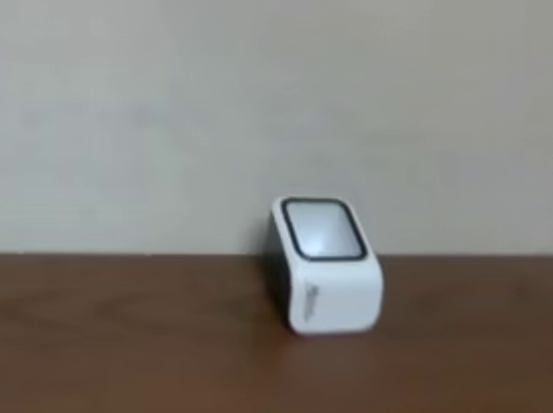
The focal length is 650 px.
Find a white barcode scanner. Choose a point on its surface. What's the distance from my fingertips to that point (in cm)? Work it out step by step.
Where the fingertips would meet: at (276, 396), depth ≈ 9.5 cm
White barcode scanner: at (325, 275), depth ≈ 55.9 cm
Ahead = object depth − fingertip depth = 55.9 − 9.5 = 46.4 cm
Right of the fingertips ≈ 3.7 cm
Down from the fingertips ≈ 5.9 cm
Total distance = √(ahead² + right² + down²) = √(46.4² + 3.7² + 5.9²) = 46.9 cm
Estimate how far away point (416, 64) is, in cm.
67.8
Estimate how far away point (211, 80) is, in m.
0.62
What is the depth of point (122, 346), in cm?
51.4
